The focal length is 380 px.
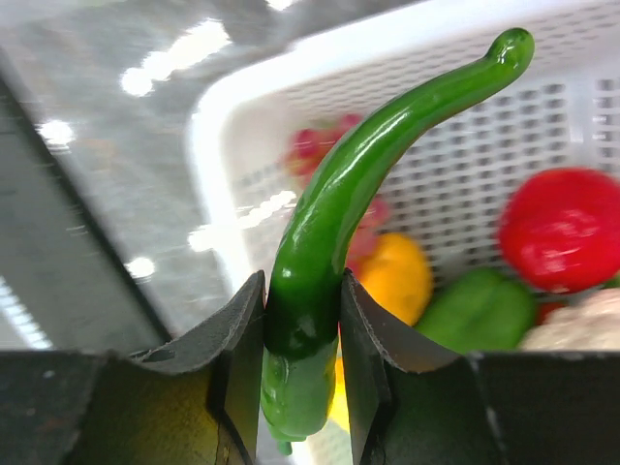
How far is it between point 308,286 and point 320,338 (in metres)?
0.02

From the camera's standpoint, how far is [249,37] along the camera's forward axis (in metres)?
0.26

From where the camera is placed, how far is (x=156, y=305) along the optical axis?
34.7 centimetres

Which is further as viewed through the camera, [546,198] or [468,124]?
[468,124]

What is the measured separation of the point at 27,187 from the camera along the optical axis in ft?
1.05

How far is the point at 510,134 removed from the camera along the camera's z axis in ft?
0.85

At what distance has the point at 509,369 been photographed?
0.03 meters

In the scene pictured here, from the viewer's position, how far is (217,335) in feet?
0.29

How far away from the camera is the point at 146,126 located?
0.29 m

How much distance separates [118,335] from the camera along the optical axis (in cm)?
36.2

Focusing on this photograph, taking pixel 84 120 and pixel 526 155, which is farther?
pixel 84 120

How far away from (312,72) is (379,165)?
0.254 ft

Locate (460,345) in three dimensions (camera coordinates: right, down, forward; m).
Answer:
(0.096, 0.070, 0.236)

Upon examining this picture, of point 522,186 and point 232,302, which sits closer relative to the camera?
point 232,302

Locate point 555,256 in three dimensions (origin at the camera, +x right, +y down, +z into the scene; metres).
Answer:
(0.144, 0.013, 0.218)

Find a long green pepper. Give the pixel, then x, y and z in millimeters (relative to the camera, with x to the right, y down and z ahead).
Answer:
(334, 214), at (8, -6, 118)

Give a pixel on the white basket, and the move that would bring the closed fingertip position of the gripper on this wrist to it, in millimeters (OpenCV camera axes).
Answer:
(208, 165), offset (-48, -55, 40)

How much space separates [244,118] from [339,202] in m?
0.10
